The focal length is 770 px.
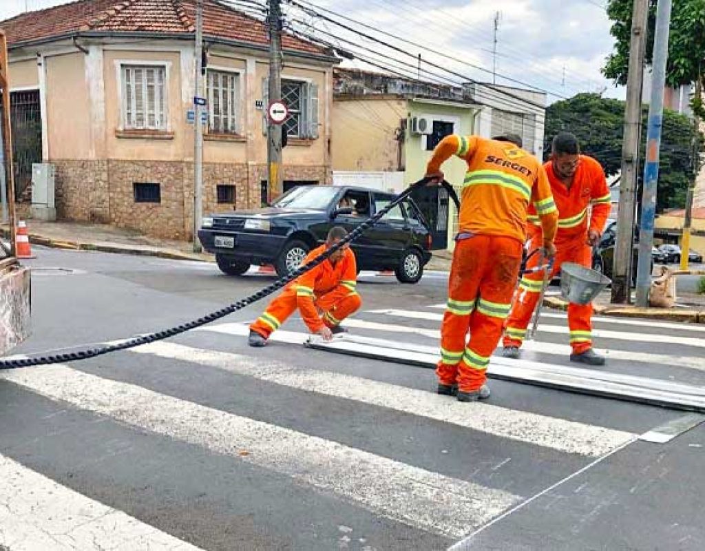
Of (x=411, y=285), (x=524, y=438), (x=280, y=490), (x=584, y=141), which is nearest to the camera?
(x=280, y=490)

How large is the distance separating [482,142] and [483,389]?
1670 mm

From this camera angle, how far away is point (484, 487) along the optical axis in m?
3.71

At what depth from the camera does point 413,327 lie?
28.0ft

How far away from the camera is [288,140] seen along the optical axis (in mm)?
24531

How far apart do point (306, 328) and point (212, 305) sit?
2.22 m

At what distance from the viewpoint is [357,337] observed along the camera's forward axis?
7.36m

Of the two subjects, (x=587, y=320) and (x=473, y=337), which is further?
(x=587, y=320)

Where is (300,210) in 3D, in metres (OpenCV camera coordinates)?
(-0.89, -1.11, 13.13)

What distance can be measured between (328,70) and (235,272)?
533 inches

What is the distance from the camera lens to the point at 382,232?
14.4m

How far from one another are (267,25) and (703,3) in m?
9.78

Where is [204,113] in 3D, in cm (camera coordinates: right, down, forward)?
(-376, -411, 1945)

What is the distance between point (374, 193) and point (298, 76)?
38.7 feet

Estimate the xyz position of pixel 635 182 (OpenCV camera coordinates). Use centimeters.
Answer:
(405, -133, 1098)

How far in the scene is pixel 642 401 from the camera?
5.05m

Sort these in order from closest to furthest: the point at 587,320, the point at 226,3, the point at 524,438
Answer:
the point at 524,438
the point at 587,320
the point at 226,3

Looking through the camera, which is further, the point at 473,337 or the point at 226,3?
the point at 226,3

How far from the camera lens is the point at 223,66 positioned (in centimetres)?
2264

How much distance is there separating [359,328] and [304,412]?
11.1 ft

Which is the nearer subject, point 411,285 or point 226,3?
point 411,285

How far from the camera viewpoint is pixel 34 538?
3.21 metres

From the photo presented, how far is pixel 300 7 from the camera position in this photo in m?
19.1
